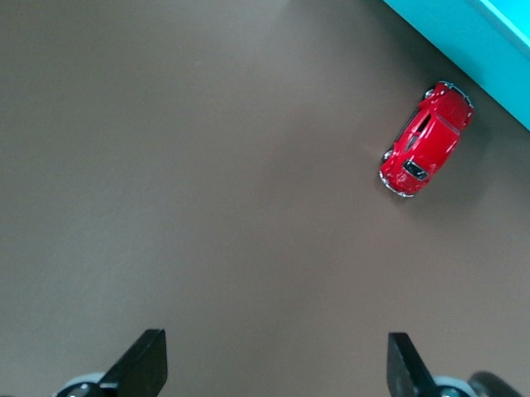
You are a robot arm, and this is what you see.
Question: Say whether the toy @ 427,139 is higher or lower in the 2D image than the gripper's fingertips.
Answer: In the 2D image, the toy @ 427,139 appears higher than the gripper's fingertips.

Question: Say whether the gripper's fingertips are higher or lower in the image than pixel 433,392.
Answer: The gripper's fingertips are higher in the image.

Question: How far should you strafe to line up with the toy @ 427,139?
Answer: Probably 120mm to the right.

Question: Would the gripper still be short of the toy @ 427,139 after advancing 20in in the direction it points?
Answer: Nope

